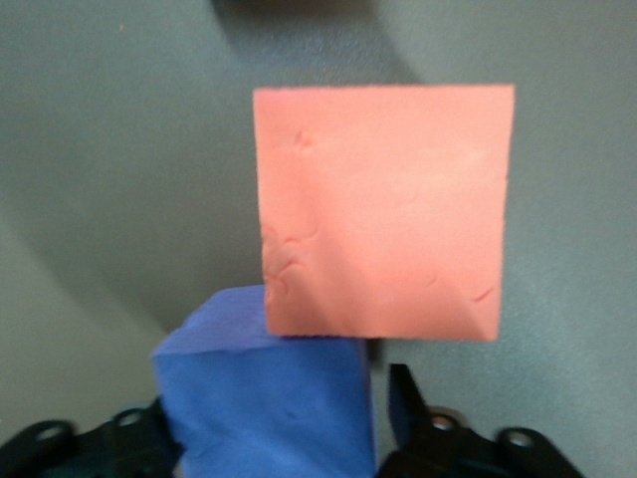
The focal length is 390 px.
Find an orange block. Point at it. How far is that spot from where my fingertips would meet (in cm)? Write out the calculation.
Where the fingertips would meet: pixel (297, 389), depth ≈ 16.4 cm
Orange block: pixel (383, 178), depth ≈ 9.1 cm
Ahead = object depth - fingertip depth = 9.1 - 16.4 = -7.3 cm
Right of the fingertips ≈ 2.5 cm
Down from the fingertips ≈ -7.7 cm
Straight-line distance = sqrt(ahead^2 + right^2 + down^2) = sqrt((-7.3)^2 + 2.5^2 + (-7.7)^2) = 10.9 cm
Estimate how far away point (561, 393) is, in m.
0.16
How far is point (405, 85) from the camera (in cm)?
14.1
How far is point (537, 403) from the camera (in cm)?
16.5
